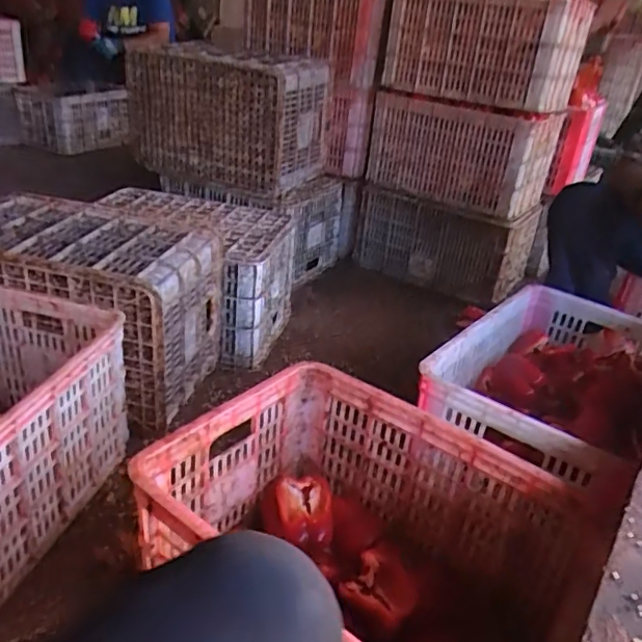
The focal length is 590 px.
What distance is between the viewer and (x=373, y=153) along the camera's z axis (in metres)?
1.800

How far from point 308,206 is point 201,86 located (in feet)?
1.369

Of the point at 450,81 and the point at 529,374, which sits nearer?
the point at 529,374

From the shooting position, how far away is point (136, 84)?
1573mm

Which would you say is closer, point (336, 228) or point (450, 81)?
point (450, 81)

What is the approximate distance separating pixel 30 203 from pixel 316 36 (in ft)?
3.065

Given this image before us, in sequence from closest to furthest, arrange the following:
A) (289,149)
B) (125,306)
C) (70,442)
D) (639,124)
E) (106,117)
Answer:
(70,442) < (125,306) < (639,124) < (289,149) < (106,117)

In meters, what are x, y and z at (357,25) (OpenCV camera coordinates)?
(0.105, -0.845, 1.695)

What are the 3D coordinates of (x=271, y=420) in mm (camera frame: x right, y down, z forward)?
(-74, 148, 884)

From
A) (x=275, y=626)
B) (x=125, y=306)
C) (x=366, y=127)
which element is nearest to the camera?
(x=275, y=626)

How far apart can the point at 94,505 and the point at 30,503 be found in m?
0.147

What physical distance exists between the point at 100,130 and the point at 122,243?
71.28 inches

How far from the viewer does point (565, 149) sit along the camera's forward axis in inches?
71.14

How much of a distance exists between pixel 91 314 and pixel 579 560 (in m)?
0.836

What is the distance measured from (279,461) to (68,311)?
0.454m

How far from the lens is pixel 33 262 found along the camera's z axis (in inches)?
41.01

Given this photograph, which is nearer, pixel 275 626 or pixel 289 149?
pixel 275 626

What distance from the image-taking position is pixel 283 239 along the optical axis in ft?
4.708

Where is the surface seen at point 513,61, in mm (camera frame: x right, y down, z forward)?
(485, -653, 1492)

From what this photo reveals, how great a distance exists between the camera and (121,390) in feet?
3.442

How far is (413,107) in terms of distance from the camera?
1674mm

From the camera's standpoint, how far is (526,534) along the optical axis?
796 mm

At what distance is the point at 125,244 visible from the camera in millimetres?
1103
